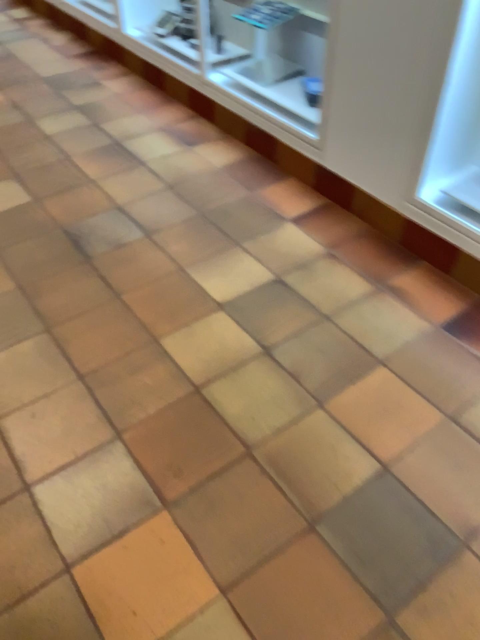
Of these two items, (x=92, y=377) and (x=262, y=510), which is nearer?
(x=262, y=510)

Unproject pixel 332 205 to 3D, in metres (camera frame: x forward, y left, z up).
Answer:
(2.23, -0.39, 0.45)

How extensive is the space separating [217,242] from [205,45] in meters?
1.48

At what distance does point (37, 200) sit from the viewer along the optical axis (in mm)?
2287

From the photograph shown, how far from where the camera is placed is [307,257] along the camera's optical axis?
1.99 metres

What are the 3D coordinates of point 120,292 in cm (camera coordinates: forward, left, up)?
(186, 41, 7)

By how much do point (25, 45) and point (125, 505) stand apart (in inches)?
137

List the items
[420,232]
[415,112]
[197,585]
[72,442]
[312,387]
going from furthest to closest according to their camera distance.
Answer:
[420,232] → [415,112] → [312,387] → [72,442] → [197,585]

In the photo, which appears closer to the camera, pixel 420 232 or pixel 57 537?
pixel 57 537

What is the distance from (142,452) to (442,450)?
2.58 feet

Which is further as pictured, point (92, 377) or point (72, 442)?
point (92, 377)

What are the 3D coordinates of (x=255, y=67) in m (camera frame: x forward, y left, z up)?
(2.89, -0.09, 1.32)

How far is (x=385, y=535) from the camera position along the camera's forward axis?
126cm

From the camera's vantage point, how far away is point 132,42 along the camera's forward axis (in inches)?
125

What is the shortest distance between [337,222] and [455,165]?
1.55 feet

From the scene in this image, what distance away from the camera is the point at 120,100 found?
2992mm

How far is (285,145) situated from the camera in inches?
93.4

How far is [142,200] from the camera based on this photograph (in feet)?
7.46

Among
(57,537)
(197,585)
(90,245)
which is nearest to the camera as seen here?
(197,585)

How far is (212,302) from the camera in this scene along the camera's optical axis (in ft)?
5.96

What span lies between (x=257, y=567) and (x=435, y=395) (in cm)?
70

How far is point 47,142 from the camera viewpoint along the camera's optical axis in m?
2.65

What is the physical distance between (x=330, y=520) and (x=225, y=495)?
0.26 m
